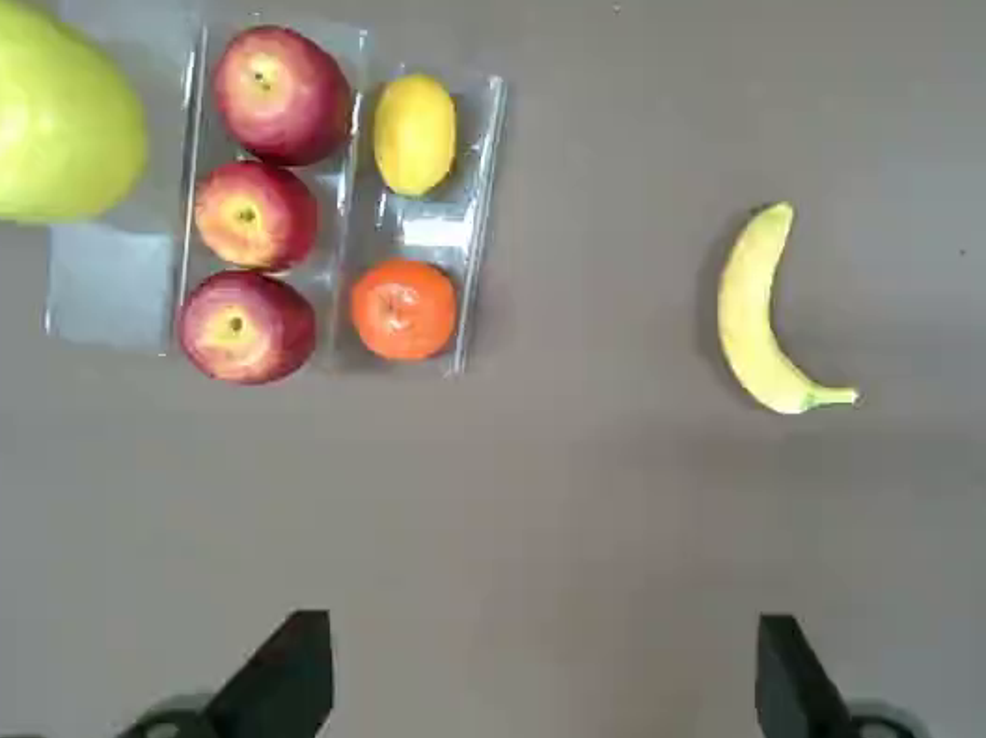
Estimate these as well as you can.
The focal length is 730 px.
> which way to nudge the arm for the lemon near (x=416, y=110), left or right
left
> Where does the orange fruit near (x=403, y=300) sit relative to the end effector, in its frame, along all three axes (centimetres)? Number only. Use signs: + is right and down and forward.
(-12.5, -6.8, +35.6)
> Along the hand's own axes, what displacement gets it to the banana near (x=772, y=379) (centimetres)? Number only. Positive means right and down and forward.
(+14.6, -0.7, +41.6)
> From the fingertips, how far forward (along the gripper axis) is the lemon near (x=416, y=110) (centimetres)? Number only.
35.2
